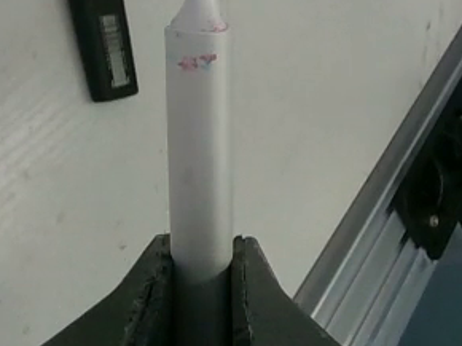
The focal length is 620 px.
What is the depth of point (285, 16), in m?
0.385
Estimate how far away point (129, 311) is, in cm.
9.4
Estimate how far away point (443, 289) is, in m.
0.506
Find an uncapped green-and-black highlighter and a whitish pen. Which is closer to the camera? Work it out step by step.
Uncapped green-and-black highlighter: pixel (93, 11), depth ≈ 27.7 cm
Whitish pen: pixel (199, 133), depth ≈ 11.0 cm
Compare the depths: 11.0 < 27.7
Answer: whitish pen
